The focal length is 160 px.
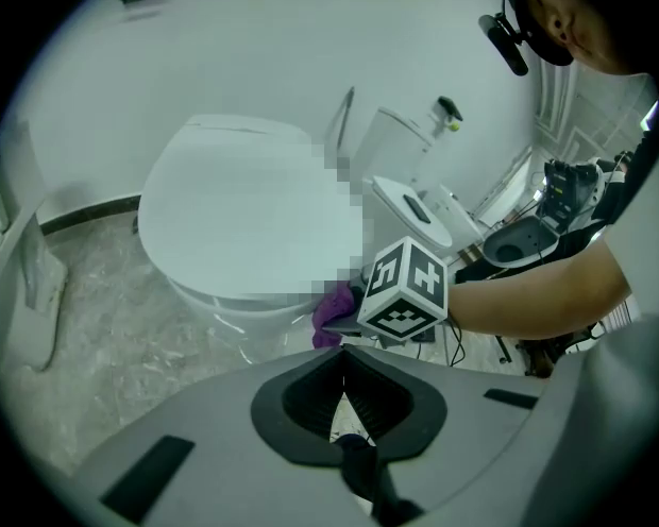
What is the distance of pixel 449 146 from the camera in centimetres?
110.3

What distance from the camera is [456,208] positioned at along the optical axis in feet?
3.820

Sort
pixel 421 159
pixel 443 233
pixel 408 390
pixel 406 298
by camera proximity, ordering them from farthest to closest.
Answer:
pixel 421 159 → pixel 443 233 → pixel 406 298 → pixel 408 390

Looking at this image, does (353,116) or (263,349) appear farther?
(353,116)

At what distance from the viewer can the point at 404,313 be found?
5.24 inches

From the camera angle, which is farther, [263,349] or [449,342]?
[449,342]

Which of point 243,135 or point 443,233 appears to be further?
point 443,233

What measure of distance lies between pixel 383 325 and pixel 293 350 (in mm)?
496

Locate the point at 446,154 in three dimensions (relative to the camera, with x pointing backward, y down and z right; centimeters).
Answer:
(-118.7, -108.7, 114.6)

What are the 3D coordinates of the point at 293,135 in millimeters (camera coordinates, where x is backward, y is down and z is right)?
(-470, -445, -127)

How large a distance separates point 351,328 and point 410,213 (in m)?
0.592

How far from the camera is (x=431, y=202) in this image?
4.508 feet

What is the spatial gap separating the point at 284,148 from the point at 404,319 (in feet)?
1.591

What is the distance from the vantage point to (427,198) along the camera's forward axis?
141.8cm

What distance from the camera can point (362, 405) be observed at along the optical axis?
79 millimetres

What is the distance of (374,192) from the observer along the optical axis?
0.678 metres

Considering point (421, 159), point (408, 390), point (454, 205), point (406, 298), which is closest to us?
point (408, 390)

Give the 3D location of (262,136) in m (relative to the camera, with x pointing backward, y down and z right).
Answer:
(-0.379, -0.367, -0.198)

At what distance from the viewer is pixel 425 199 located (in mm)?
1445

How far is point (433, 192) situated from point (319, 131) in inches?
48.69

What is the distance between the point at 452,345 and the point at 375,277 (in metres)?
1.095

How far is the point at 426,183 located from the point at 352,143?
1.089 m

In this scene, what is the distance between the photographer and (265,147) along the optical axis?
0.350 metres
